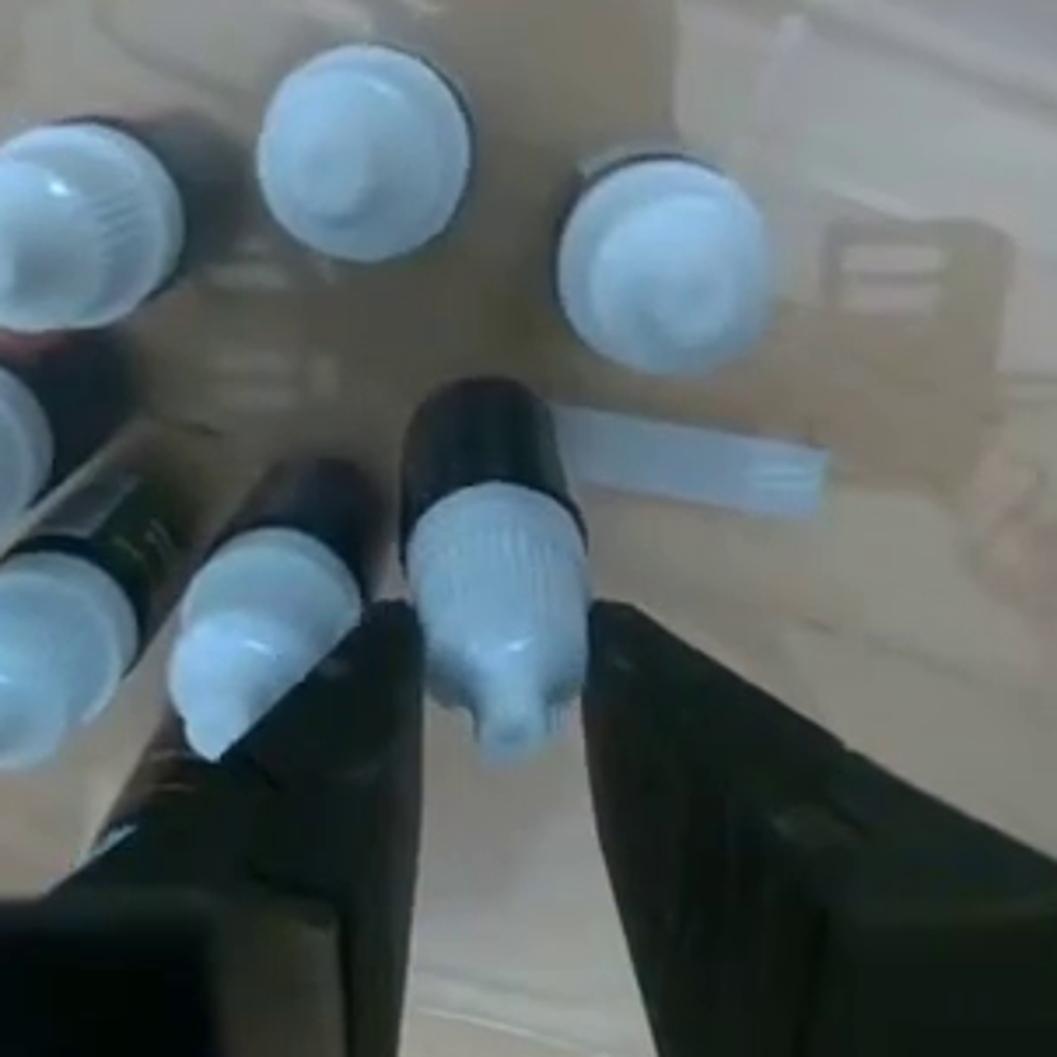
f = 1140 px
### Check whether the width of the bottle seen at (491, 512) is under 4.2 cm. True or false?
true

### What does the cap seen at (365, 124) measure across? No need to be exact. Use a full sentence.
The width across the cap seen at (365, 124) works out to 2 cm.

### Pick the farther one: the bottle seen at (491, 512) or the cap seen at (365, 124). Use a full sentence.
Of the bottle seen at (491, 512) and the cap seen at (365, 124), the one farther from the camera is the bottle.

